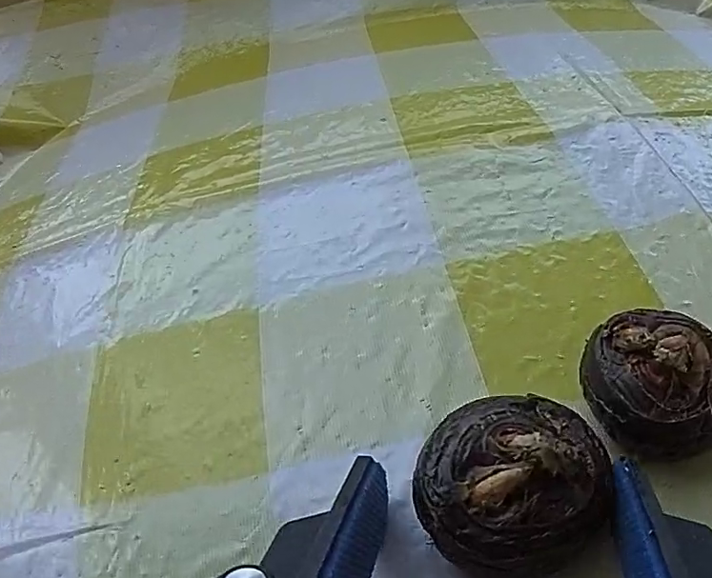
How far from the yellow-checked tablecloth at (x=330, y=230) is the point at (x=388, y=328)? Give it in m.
Estimated: 0.048 m.

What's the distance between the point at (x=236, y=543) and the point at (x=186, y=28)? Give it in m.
Estimated: 0.320 m.

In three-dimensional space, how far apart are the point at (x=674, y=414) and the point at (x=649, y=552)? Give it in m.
About 0.041 m apart.

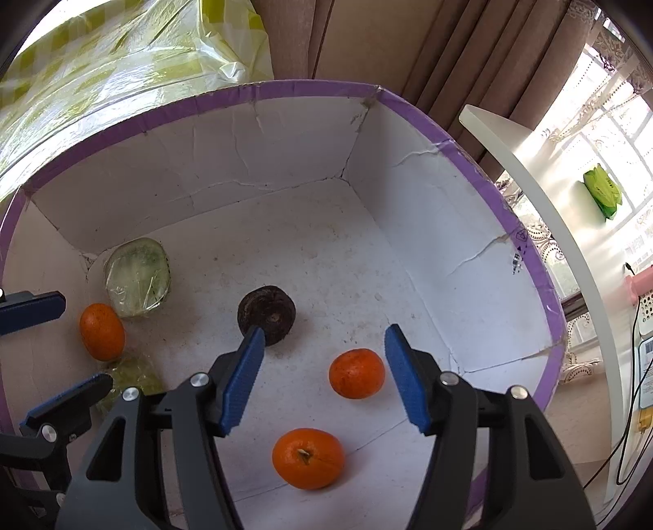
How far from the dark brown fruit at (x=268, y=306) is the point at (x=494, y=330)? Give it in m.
Estimated: 0.167 m.

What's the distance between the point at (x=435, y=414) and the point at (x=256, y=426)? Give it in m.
Estimated: 0.134 m.

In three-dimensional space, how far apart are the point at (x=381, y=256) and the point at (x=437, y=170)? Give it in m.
About 0.093 m apart.

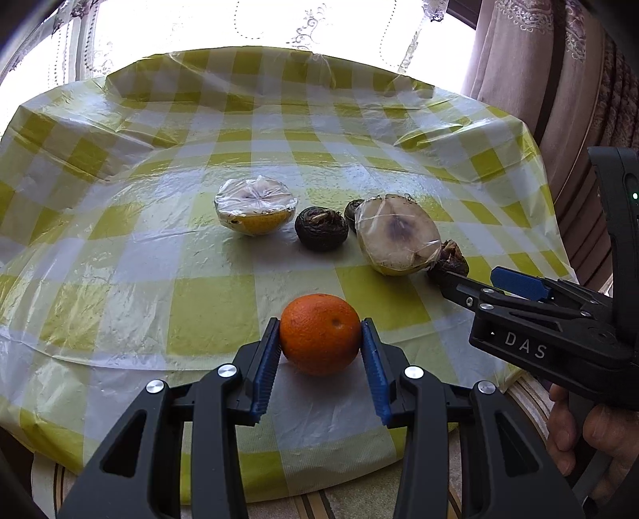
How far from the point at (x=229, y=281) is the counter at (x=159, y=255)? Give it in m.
Estimated: 0.064 m.

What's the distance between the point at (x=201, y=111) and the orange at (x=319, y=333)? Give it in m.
Estimated: 0.470 m.

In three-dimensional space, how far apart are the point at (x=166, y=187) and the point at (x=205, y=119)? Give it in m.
About 0.231 m apart.

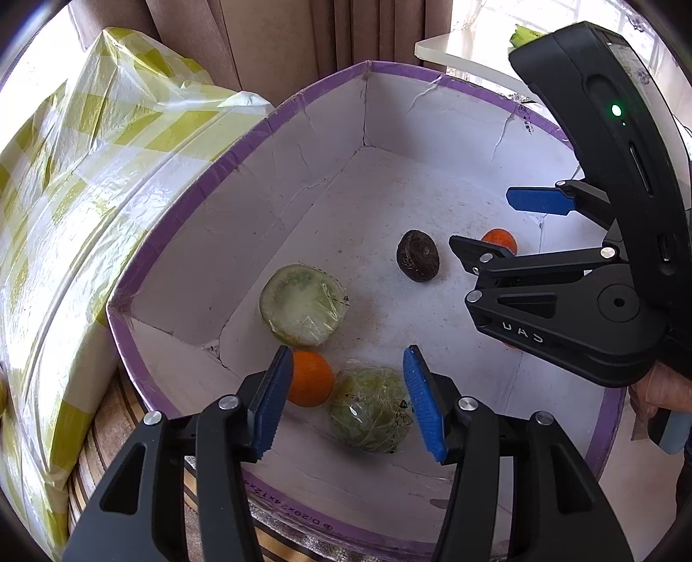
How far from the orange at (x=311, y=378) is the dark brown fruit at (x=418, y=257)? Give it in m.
Estimated: 0.119 m.

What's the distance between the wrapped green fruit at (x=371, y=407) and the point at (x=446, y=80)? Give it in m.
Estimated: 0.285 m.

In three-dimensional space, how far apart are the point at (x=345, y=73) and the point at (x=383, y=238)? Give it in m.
About 0.160 m apart.

